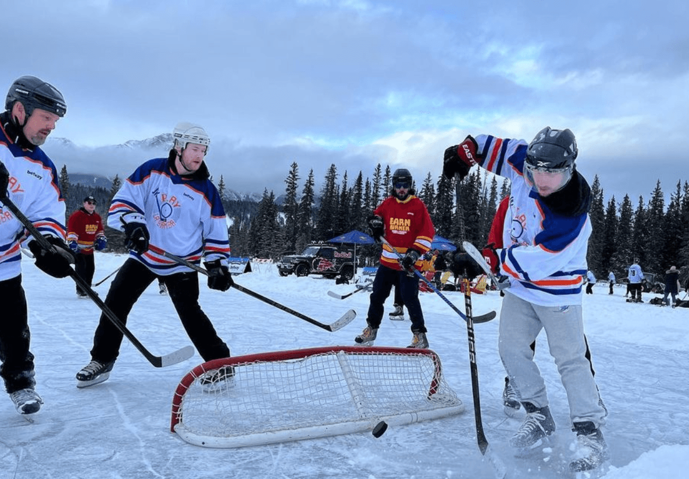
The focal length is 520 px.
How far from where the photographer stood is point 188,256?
315 cm

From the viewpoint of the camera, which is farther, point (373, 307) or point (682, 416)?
point (373, 307)

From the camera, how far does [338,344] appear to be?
5001mm

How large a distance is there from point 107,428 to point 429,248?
3.17 m

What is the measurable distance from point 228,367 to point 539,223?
155cm

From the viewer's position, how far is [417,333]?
4.65 metres

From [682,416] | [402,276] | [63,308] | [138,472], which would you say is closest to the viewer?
[138,472]

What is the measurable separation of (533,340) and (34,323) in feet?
16.0

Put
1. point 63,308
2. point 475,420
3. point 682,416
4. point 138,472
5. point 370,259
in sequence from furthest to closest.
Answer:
point 370,259, point 63,308, point 682,416, point 475,420, point 138,472

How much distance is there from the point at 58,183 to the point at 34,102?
0.43 meters

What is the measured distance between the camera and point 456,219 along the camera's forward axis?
5076 centimetres

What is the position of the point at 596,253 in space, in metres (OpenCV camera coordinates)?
(25.13, 1.36, 52.01)

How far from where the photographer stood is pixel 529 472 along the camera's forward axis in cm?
199

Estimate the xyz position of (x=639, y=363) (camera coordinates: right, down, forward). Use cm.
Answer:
(260, 109, 460)

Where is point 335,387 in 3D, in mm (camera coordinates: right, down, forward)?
(-48, 773, 2735)

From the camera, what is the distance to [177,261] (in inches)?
119

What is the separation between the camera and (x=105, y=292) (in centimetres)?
908

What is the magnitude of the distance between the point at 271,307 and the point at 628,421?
5.72 metres

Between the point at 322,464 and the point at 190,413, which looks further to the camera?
the point at 190,413

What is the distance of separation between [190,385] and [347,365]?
28.6 inches

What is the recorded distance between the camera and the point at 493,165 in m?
2.63

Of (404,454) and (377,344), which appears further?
(377,344)

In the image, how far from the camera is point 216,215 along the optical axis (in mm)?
3166
